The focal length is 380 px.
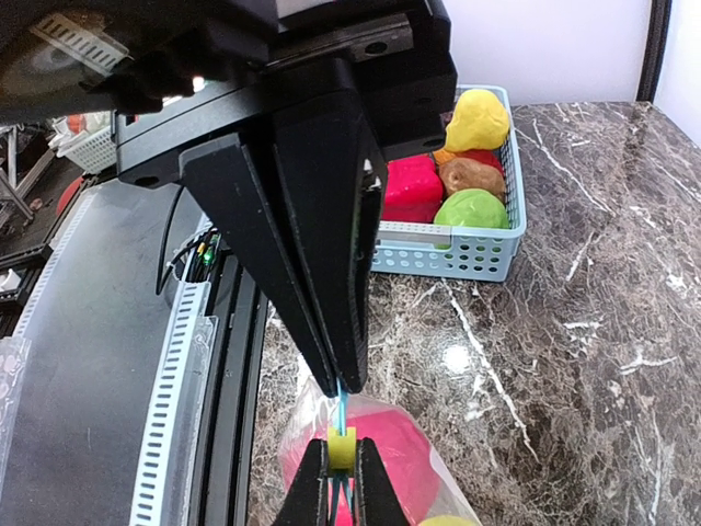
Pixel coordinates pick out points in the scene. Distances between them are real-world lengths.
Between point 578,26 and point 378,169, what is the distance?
663 mm

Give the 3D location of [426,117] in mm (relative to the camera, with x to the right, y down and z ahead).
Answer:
(28, -48, 114)

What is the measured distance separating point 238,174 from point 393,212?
1.056 feet

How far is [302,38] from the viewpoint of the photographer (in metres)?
0.08

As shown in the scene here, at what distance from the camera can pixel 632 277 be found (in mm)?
318

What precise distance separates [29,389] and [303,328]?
0.55 m

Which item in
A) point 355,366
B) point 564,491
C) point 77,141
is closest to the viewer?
point 355,366

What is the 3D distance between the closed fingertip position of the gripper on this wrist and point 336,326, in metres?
0.04

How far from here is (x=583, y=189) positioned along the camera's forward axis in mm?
410

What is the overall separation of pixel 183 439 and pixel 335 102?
350 mm

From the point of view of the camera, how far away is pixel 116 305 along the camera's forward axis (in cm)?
45.4

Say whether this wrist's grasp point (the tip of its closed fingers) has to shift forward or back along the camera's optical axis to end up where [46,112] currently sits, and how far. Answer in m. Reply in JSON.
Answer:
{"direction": "back", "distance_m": 0.055}

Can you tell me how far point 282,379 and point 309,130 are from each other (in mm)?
301

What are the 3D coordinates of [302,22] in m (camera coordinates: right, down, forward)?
(-0.009, -0.058, 0.078)

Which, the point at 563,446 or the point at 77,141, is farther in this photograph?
the point at 77,141

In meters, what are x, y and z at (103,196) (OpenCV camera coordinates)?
(-0.495, -0.140, 0.670)

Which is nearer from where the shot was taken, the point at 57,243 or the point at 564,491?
the point at 564,491

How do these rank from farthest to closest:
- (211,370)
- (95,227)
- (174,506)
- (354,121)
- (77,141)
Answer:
1. (77,141)
2. (95,227)
3. (211,370)
4. (174,506)
5. (354,121)

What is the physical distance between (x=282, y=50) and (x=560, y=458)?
0.32 meters

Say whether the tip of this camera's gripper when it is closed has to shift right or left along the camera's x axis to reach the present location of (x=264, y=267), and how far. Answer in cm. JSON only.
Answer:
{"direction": "left", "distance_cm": 1.9}

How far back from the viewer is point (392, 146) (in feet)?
0.40

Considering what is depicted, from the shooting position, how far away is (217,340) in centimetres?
38.5

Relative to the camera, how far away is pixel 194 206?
1.824ft

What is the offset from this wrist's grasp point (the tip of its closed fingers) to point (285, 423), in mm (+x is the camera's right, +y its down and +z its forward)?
(-49, 91, 220)

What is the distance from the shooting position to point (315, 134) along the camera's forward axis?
79mm

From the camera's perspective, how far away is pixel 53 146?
0.96m

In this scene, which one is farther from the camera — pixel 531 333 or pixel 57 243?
pixel 57 243
